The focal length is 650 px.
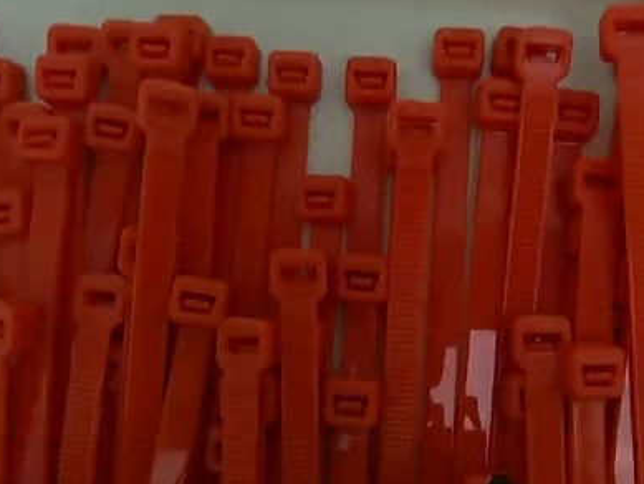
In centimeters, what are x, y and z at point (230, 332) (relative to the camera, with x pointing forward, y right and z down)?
(10.6, -1.4, 1.5)

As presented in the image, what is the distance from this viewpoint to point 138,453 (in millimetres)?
106

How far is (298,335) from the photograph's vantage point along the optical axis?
106mm

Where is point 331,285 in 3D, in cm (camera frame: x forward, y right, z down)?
(11.2, 0.2, 0.8)

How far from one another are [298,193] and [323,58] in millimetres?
26

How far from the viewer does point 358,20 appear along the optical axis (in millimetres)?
121

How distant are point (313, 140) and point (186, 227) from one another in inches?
1.09

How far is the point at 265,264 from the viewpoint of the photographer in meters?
0.115

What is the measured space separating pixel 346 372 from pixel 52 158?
6.0cm

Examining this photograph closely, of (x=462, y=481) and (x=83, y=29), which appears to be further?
(x=83, y=29)

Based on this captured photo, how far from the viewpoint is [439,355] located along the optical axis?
10.7cm

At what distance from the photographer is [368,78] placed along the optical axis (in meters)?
0.116

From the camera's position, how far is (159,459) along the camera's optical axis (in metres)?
0.105

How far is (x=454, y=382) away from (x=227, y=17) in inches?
3.07

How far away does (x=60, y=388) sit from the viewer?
0.111m

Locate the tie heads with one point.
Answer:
(355, 290)
